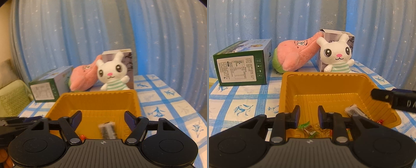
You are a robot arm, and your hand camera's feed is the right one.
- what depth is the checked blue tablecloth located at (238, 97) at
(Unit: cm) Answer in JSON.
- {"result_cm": 29.6}
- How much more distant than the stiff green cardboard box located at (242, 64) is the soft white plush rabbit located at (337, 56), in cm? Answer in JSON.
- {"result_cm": 6.2}
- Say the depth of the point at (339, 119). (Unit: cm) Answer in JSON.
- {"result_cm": 8.9}
